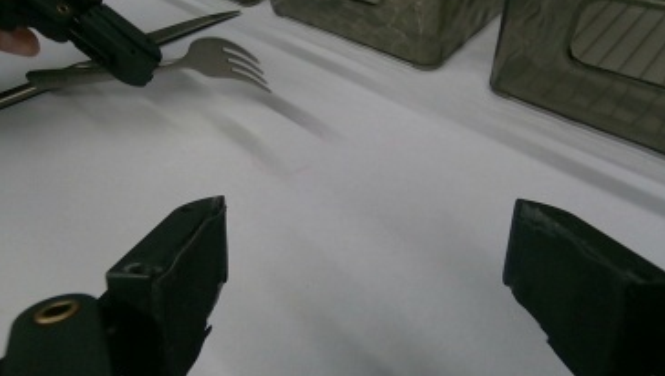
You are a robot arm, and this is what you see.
### Compare the depth of pixel <346, 13> and pixel <446, 369>. Which is farther? Reply in plain English.
Pixel <346, 13> lies farther out.

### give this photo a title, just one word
cutlery

### If I drew a straight line from pixel <565, 236> to the fork seen at <214, 57>, how long would it be? Reply in plain English.
Around 19.6 cm, point to point.

### Between pixel <366, 256> and the fork seen at <214, 57>, which is further from where the shot was taken? Reply in plain English.
The fork seen at <214, 57>, it's more distant.

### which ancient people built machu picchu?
the inca

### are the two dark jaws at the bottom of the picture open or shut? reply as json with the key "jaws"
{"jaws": "open"}

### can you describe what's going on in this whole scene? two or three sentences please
two dark gripper fingers stick into the bottom of the view over a plain white surface. at the top left there's a metal fork and a long, thin pointed item, with another dark gripper-like part over them and a bit of a fingertip at the edge. a couple of see-through greyish containers sit along the top right.

### For pixel <271, 258> and pixel <132, 37>, whose distance to the camera is larger? Reply in plain English.
Probably pixel <132, 37>.

